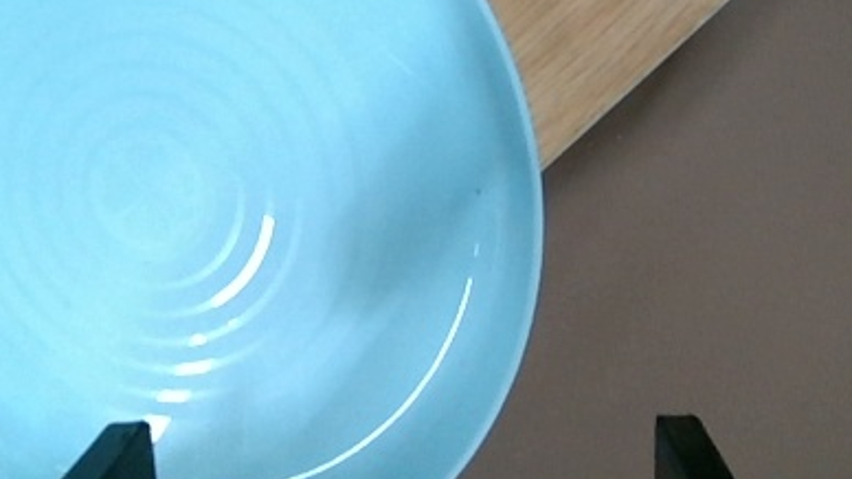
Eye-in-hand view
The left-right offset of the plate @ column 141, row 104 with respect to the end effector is 6.1cm left.
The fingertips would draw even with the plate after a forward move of 3.4cm.
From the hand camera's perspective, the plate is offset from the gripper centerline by 6.1cm up.
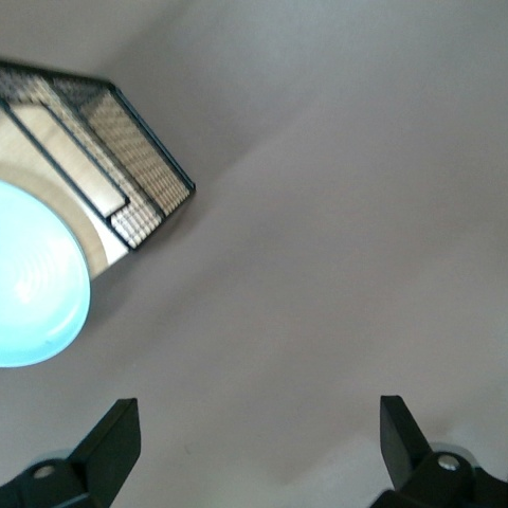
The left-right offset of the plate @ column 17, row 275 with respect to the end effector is 23.8cm left.
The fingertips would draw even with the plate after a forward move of 21.9cm.
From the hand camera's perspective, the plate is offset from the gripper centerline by 1.6cm up.
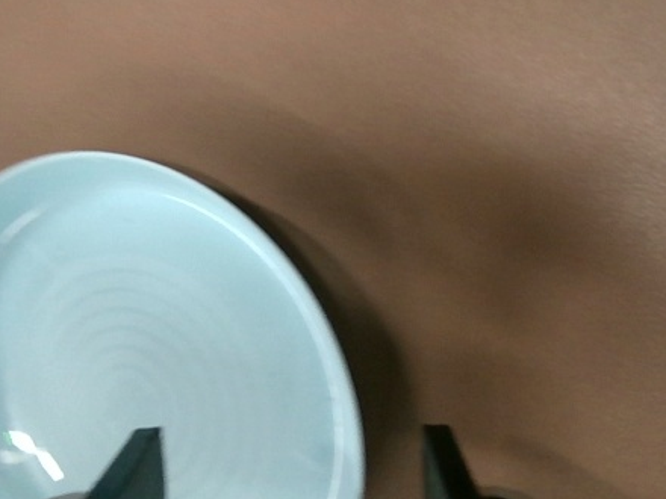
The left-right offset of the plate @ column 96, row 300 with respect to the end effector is 7.3cm left.
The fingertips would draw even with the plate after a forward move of 5.1cm.
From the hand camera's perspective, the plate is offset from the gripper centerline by 3.1cm up.
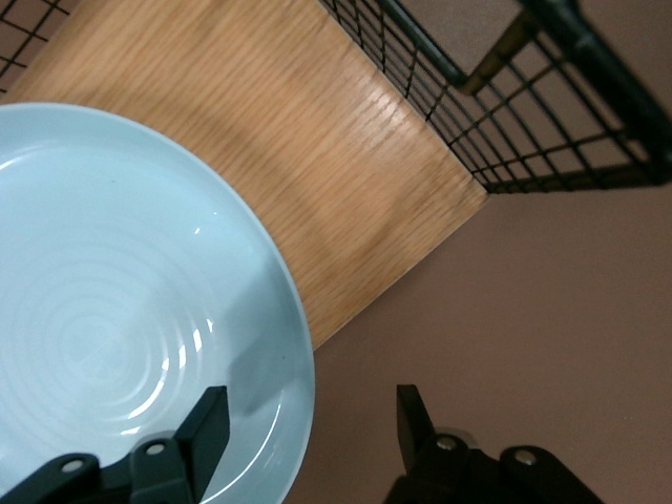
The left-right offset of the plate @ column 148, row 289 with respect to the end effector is 6.2cm left.
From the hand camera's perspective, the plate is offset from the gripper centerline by 4.7cm up.
